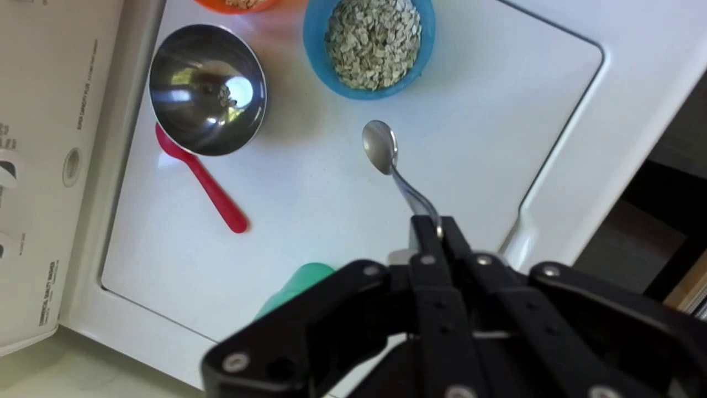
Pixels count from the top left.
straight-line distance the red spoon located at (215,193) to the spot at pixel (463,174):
11 inches
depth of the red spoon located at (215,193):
18 inches
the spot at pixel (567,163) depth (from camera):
16 inches
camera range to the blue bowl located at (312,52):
15 inches
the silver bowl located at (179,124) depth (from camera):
16 inches
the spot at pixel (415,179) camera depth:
17 inches
